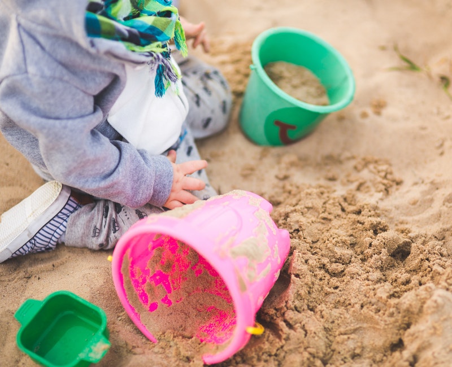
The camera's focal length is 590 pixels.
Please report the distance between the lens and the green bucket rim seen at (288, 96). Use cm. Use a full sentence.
The distance between the lens and the green bucket rim seen at (288, 96) is 80.4 centimeters.
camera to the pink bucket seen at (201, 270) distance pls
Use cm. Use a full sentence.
The pink bucket seen at (201, 270) has a depth from the camera of 72.7 centimeters.
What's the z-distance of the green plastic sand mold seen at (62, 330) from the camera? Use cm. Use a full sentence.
The estimated depth of the green plastic sand mold seen at (62, 330) from the camera is 68.8 centimeters.
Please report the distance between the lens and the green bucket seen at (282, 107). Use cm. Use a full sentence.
The camera sees the green bucket seen at (282, 107) at a depth of 82.4 centimeters.
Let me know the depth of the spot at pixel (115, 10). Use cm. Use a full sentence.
The spot at pixel (115, 10) lies at roughly 61.8 centimeters from the camera.
